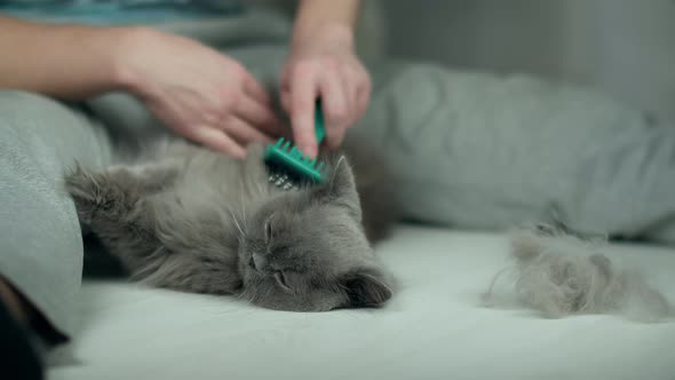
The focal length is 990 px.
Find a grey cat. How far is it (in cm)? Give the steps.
Pixel: (240, 227)
Endpoints: (73, 199), (371, 250)
Size in the image = √((371 − 73)² + (250 − 199)²) = 302 px
True size ≈ 25.9 cm
Depth = focal length × true size / size in the image = 990 × 25.9 / 302 = 84.9 cm
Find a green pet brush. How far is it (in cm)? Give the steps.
Pixel: (294, 159)
Endpoints: (276, 184), (323, 113)
Size in the image = √((323 − 276)² + (184 − 113)²) = 85 px
True size ≈ 7.5 cm
Depth = focal length × true size / size in the image = 990 × 7.5 / 85 = 87.4 cm
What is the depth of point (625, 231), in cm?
100.2
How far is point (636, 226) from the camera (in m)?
0.994
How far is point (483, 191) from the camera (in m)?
1.062
